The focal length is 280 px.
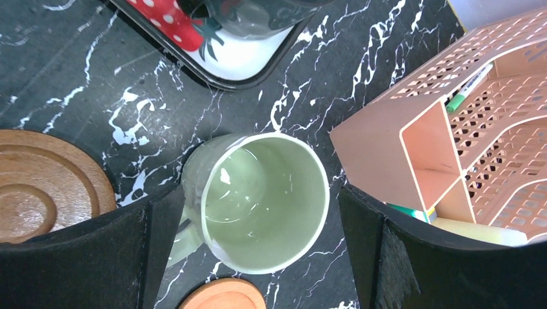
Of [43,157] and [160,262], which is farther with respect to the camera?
[43,157]

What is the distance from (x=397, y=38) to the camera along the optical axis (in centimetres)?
33.9

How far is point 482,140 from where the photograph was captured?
30.3 centimetres

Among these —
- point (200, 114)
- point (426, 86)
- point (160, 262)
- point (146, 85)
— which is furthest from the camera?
point (426, 86)

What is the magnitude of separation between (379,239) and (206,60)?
190 millimetres

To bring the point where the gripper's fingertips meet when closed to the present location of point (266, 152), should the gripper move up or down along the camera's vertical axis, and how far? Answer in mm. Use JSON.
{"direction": "up", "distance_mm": 21}

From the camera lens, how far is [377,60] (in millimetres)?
326

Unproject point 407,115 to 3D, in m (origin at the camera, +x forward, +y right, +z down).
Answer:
(0.239, 0.115, -0.036)

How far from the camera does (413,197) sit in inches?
9.77

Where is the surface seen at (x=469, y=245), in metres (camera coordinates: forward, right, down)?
(0.066, 0.047, 0.021)

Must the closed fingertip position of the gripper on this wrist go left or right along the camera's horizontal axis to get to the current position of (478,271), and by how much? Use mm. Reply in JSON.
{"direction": "right", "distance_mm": 45}

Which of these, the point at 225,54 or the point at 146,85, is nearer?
the point at 146,85

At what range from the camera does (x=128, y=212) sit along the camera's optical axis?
9.8 cm

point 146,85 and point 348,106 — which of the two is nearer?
point 146,85

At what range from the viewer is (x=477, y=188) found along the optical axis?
367mm

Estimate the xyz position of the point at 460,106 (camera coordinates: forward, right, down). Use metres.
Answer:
(0.395, 0.266, -0.073)

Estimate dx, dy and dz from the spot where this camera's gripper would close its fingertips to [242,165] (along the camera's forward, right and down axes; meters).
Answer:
(0.097, -0.020, -0.010)

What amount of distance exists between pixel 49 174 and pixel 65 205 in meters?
0.023

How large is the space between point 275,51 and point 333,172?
0.140 m

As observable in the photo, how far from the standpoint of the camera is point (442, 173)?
28.1 centimetres

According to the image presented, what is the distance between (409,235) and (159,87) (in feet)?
0.665

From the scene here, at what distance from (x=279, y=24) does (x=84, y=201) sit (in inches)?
7.33

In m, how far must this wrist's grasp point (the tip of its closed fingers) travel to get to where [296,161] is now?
0.063

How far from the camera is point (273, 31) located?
219 millimetres

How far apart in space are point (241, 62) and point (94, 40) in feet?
0.357

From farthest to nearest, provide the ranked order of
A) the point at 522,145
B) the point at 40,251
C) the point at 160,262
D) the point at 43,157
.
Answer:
1. the point at 522,145
2. the point at 43,157
3. the point at 160,262
4. the point at 40,251

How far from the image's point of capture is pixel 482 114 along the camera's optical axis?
0.358 metres
